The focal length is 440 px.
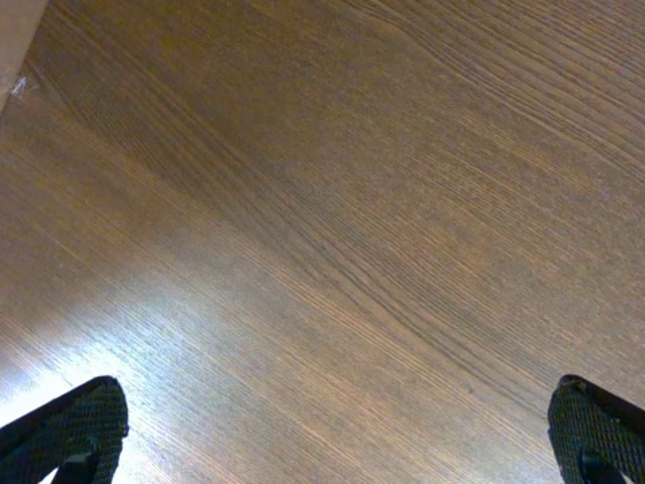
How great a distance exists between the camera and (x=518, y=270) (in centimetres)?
28.3

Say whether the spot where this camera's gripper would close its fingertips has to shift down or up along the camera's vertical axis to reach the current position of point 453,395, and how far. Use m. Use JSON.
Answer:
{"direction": "down", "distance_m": 0.074}

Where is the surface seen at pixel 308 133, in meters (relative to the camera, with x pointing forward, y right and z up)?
(0.312, -0.010, 0.077)

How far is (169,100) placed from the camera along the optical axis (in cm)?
33.7

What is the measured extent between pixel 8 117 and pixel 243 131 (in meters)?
0.213

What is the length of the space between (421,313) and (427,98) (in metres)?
0.147

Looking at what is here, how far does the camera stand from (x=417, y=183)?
0.969 feet

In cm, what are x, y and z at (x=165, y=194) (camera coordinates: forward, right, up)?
(34.4, -12.1, 3.7)

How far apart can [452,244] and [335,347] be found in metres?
0.112

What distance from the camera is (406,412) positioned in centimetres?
31.0

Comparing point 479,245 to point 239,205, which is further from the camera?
point 239,205

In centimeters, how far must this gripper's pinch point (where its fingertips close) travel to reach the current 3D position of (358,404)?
24.0

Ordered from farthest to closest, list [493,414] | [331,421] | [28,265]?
[28,265] → [331,421] → [493,414]

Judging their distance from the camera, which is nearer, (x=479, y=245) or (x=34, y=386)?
(x=479, y=245)

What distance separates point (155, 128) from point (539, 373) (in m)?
0.331

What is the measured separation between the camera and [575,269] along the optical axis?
274 millimetres

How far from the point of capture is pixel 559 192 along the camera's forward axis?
27.3 cm

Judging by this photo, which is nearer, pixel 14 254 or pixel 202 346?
pixel 202 346

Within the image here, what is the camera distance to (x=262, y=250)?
32.8 centimetres

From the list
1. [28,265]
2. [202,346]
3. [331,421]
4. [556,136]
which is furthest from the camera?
[28,265]

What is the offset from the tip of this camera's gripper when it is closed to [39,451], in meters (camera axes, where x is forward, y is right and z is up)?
(-0.024, -0.049, 0.001)

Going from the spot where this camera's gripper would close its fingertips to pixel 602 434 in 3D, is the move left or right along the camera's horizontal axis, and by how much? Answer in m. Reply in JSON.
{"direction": "right", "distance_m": 0.046}

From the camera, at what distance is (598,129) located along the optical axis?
0.265 meters

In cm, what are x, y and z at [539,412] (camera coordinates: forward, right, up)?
(28.7, 14.7, -11.5)

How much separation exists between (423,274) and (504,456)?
0.453 ft

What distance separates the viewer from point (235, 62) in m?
0.321

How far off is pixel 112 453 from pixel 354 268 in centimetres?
23.0
